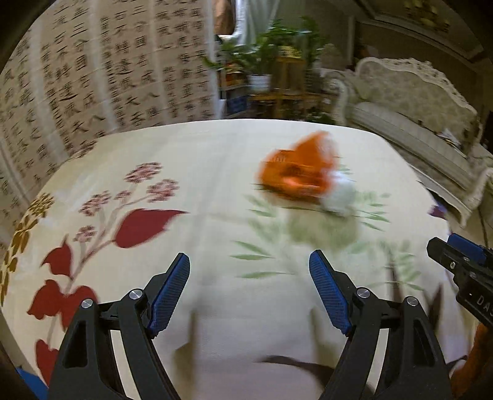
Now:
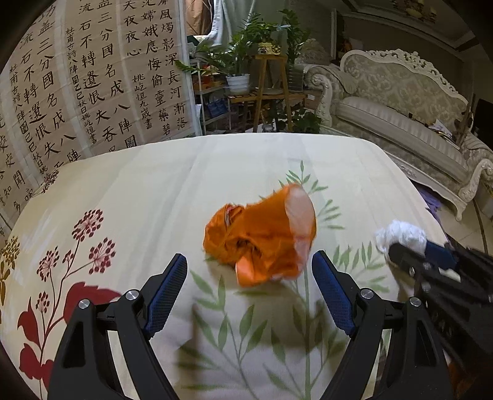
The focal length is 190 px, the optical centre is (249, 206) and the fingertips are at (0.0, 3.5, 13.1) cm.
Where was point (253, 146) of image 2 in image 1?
[282, 130]
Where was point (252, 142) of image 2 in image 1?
[281, 127]
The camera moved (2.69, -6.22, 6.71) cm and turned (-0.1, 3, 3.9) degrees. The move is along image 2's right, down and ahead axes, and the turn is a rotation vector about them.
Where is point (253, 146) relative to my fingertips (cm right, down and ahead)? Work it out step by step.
Same point in image 1: (282, 130)
Lens distortion: too large to triangulate
Depth by eye ≈ 27.0 cm
Right of the camera ≈ 0.7 cm
Down from the camera ≈ -8.8 cm
Offset = (right, down, depth) − fingertips = (0.7, -8.8, 27.0) − (0.0, 3.5, 13.1) = (0.7, -12.3, 13.9) cm
Between the fingers? no
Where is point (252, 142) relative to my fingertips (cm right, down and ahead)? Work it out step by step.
Same point in image 1: (281, 127)
Lens distortion: too large to triangulate
Depth by eye ≈ 28.0 cm
Right of the camera ≈ 0.5 cm
Down from the camera ≈ -9.8 cm
Offset = (right, down, depth) − fingertips = (0.5, -9.8, 28.0) − (0.0, 3.5, 13.1) = (0.5, -13.3, 14.9) cm
Between the fingers? no
